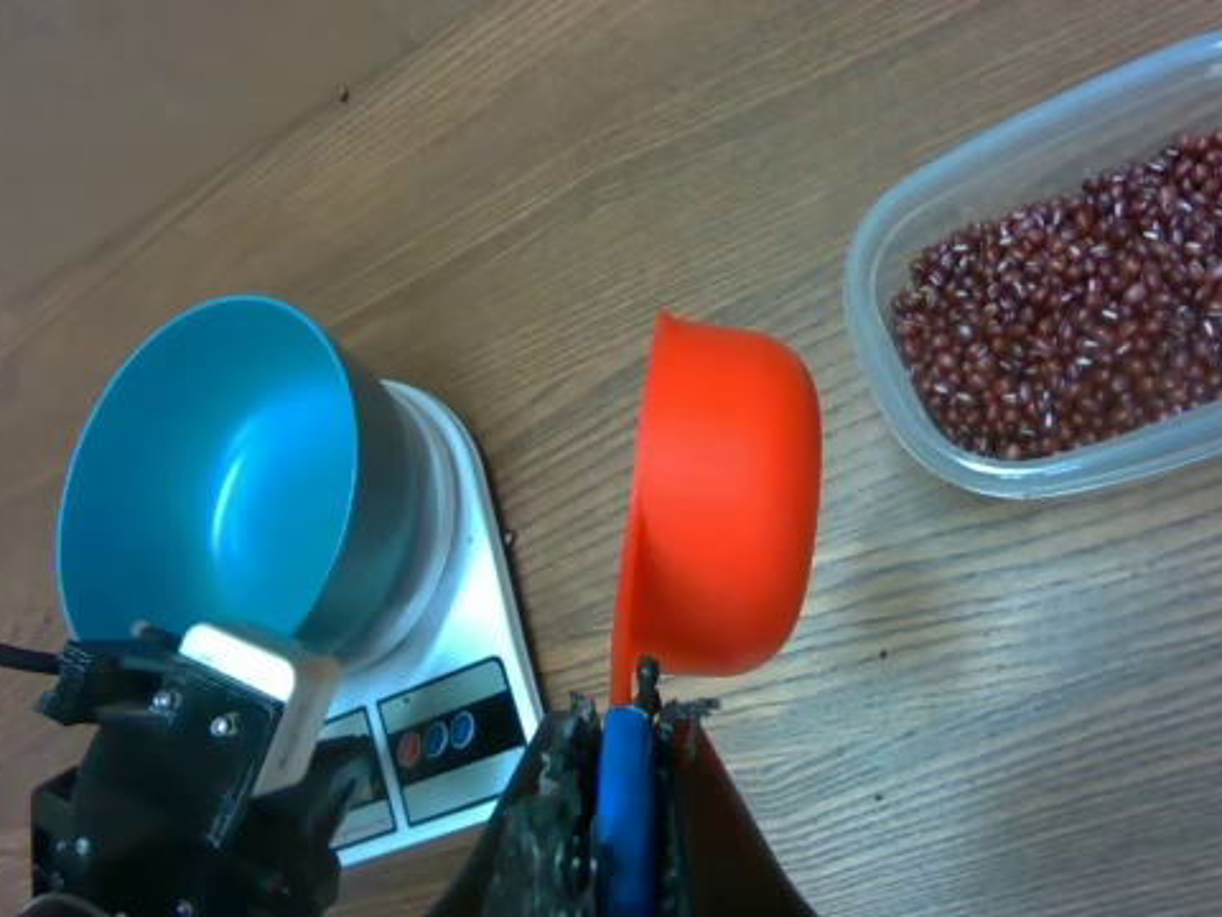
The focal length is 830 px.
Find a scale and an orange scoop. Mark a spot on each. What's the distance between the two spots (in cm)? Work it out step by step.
Scale: pixel (436, 699), depth ≈ 36.2 cm
Orange scoop: pixel (724, 467), depth ≈ 10.0 cm
Offset in the image plane ≈ 14.7 cm
Depth offset = 36.2 - 10.0 = 26.2 cm
Straight-line distance = √(offset in the image plane² + depth offset²) = √(14.7² + 26.2²) = 30.0 cm
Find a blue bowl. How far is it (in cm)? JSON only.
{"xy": [238, 520], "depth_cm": 40.4}
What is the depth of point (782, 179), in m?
0.382
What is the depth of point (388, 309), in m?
0.459
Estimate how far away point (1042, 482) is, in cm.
24.3
